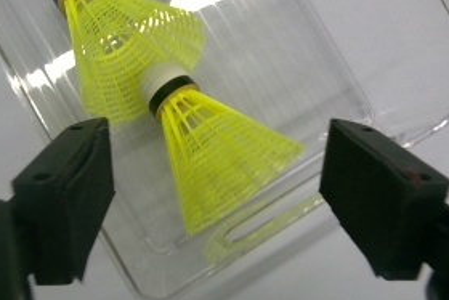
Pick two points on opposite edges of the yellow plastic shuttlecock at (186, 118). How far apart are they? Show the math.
True size ≈ 7.9 cm
Endpoints: (146, 69), (250, 196)
Size in the image = sqrt((250 - 146)^2 + (196 - 69)^2) = 164 px
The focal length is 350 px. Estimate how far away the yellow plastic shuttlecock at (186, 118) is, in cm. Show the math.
Depth = focal length * true size / size in the image = 350 * 7.9 / 164 = 16.9 cm
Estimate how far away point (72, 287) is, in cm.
18.4
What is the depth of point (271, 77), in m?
0.20
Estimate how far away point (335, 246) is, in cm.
20.3
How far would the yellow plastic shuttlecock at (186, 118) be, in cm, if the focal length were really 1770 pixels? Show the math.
Depth = focal length * true size / size in the image = 1770 * 7.9 / 164 = 85.3 cm
